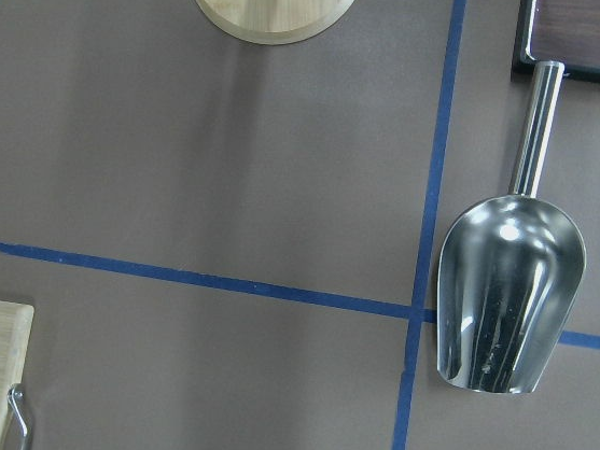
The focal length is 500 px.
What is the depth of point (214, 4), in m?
0.411
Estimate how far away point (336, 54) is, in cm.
41.1
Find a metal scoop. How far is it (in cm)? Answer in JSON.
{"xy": [512, 263], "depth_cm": 34.6}
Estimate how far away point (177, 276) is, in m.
0.401
